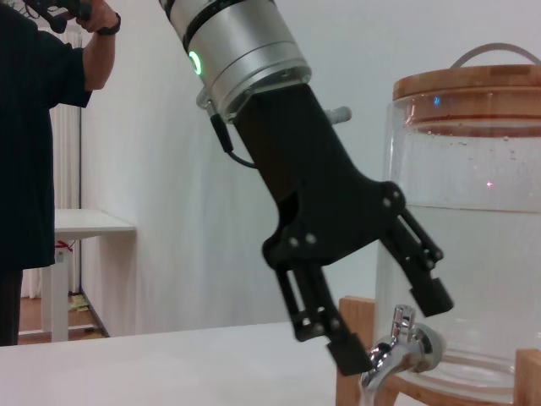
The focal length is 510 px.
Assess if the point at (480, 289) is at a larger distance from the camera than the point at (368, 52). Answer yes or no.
No
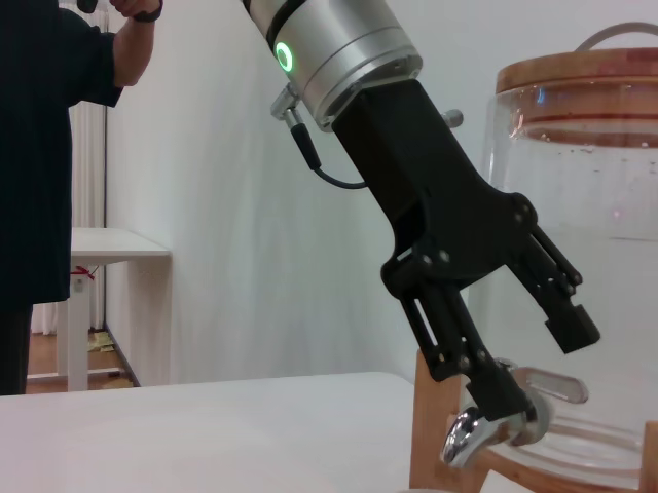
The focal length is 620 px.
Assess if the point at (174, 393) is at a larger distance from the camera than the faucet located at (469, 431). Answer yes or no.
Yes
